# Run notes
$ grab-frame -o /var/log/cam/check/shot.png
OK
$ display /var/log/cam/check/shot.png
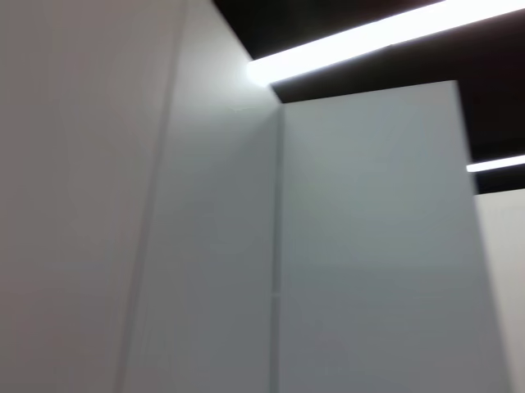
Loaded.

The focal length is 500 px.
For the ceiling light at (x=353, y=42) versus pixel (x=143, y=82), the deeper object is the ceiling light at (x=353, y=42).
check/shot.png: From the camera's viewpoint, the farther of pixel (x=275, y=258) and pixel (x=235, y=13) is pixel (x=235, y=13).
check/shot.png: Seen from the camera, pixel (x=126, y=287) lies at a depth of 58.7 cm.
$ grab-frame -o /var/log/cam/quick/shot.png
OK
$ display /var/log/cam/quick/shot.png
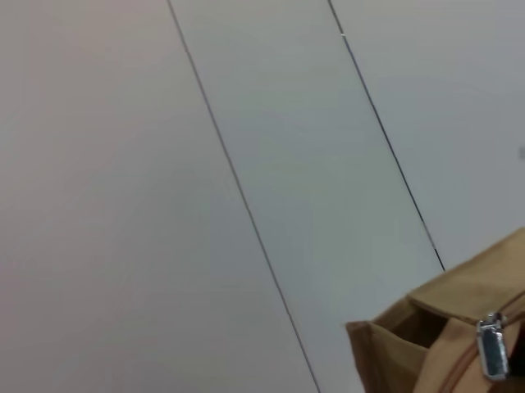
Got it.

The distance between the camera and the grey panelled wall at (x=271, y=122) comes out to 68.6 cm.
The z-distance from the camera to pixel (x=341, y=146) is 80.3 cm.
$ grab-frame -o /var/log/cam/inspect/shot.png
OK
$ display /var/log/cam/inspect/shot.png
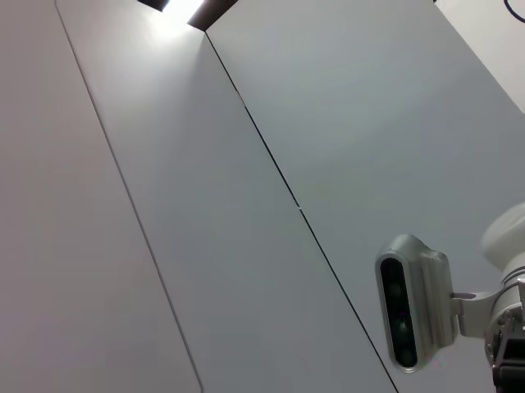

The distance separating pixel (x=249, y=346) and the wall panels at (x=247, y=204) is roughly 26.9 cm.
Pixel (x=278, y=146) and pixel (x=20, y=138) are 55.6 cm apart.
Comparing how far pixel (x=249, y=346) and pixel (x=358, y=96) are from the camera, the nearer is pixel (x=249, y=346).
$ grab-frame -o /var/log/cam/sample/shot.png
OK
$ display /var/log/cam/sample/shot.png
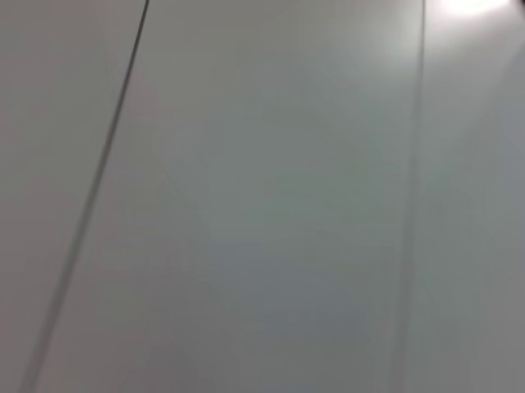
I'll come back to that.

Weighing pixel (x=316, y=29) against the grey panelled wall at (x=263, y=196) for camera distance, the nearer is the grey panelled wall at (x=263, y=196).
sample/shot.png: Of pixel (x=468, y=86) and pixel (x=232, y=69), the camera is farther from pixel (x=468, y=86).
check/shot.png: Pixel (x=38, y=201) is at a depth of 49.5 cm.
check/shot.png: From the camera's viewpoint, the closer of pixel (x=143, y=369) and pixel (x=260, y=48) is pixel (x=143, y=369).
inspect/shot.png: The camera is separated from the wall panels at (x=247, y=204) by 83.9 cm.
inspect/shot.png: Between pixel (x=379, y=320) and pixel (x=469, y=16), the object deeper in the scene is pixel (x=469, y=16).
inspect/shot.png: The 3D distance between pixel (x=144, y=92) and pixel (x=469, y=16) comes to 127.8 cm.
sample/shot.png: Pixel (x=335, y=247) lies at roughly 52.8 cm from the camera.
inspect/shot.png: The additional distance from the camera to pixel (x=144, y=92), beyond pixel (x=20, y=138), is 24.6 cm.
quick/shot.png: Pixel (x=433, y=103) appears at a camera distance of 86.4 cm.
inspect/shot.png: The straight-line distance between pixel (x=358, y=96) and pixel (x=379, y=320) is 40.5 cm.
